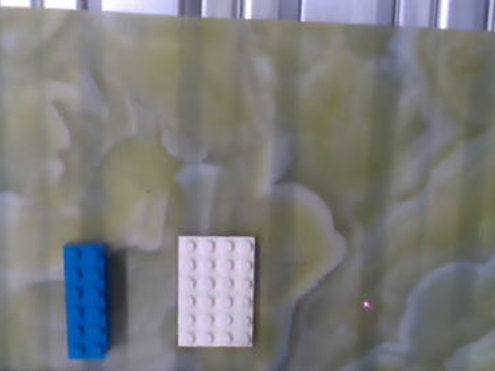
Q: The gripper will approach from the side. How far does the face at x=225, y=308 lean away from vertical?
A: 88°
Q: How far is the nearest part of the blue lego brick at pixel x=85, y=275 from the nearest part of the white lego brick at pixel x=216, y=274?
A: 3.0cm
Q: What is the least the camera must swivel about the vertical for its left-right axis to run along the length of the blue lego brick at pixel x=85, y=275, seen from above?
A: 89°
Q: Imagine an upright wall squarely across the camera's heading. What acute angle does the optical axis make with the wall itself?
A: 6°
